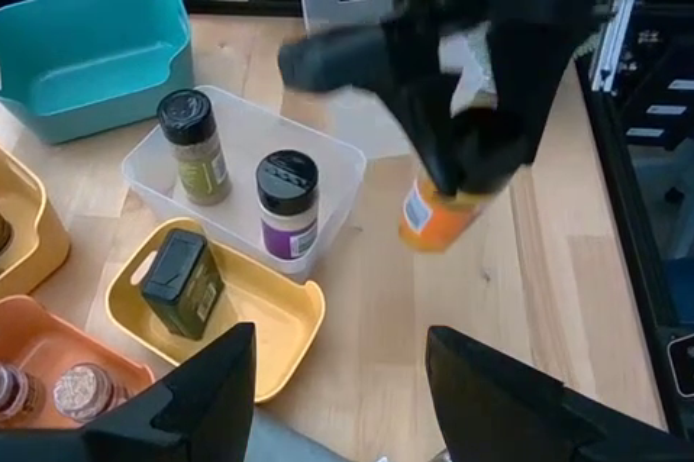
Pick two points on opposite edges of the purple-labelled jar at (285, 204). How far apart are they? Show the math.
Physical size ≈ 4.0 cm
Endpoints: (261, 204), (316, 204)
Size in pixels = 316 - 261 = 55 px
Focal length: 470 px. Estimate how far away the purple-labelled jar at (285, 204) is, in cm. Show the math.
Depth = focal length * physical size / size in pixels = 470 * 4.0 / 55 = 34.2 cm
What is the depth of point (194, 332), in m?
0.378
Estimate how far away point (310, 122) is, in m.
0.505
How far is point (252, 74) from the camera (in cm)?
54.3
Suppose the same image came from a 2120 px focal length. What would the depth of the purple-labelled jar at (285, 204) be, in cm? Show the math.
Depth = focal length * physical size / size in pixels = 2120 * 4.0 / 55 = 154.2 cm
